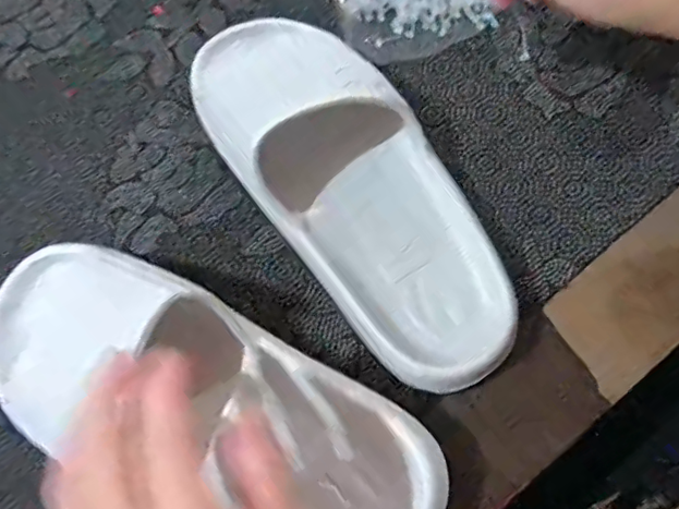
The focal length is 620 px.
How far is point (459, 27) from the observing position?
0.415 meters

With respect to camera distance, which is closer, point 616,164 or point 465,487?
point 465,487

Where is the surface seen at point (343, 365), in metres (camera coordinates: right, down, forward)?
(0.004, 0.064, 0.353)

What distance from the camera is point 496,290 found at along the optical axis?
1.098 ft

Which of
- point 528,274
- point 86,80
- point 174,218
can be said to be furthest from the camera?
point 86,80

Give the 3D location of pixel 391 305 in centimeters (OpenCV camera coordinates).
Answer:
(3.0, 2.8, 33.7)

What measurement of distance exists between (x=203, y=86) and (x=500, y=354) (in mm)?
246

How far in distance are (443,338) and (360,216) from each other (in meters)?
0.085

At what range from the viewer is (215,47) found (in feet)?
1.368

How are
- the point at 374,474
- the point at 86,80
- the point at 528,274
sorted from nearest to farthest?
1. the point at 374,474
2. the point at 528,274
3. the point at 86,80

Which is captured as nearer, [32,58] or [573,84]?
[573,84]

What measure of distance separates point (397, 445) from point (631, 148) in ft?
0.772

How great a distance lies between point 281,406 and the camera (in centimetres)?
32.7

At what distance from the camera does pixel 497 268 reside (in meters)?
0.337

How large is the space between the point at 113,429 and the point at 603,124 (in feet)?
1.074

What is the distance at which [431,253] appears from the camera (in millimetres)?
346

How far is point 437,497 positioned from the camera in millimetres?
293

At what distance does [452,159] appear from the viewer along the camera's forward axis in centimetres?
39.2

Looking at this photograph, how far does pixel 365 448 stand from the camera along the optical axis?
1.015 feet

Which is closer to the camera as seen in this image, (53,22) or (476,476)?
(476,476)

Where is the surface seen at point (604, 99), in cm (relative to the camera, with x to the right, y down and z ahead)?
(17.3, -10.0, 38.9)

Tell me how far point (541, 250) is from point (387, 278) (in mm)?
98

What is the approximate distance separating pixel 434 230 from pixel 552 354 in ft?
0.324
